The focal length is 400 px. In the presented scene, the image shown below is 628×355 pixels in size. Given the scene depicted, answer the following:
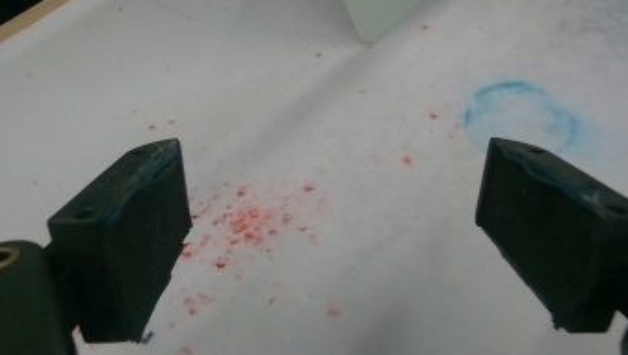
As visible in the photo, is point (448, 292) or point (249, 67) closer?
point (448, 292)

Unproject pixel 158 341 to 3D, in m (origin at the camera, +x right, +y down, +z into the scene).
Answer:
(-0.061, 0.064, 0.155)

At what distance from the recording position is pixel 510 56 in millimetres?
207

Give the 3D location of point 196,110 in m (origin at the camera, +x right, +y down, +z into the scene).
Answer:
(-0.069, -0.039, 0.237)

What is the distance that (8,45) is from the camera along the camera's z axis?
0.35 metres

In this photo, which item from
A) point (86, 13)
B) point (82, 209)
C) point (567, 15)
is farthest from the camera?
point (86, 13)

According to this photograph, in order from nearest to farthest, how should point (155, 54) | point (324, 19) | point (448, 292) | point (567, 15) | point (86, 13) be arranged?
1. point (448, 292)
2. point (567, 15)
3. point (324, 19)
4. point (155, 54)
5. point (86, 13)

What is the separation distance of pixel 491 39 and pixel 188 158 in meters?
0.17

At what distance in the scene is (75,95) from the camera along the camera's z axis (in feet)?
0.91

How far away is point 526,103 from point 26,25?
1.354ft

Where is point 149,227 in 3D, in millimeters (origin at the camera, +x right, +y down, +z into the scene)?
(-36, 11, 87)

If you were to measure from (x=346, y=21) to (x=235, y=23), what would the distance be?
82mm

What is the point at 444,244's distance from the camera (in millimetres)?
154

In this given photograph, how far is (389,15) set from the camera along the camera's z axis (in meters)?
0.24

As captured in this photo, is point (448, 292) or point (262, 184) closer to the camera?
point (448, 292)

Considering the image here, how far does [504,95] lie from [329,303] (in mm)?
128

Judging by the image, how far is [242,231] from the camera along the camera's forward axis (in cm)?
17.8

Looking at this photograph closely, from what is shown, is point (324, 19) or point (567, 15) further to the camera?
point (324, 19)

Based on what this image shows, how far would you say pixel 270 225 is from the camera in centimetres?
17.7

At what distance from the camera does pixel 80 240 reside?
71 mm

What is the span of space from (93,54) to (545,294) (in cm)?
32.9

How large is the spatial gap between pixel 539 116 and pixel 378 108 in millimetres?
73

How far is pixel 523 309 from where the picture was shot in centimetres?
13.4
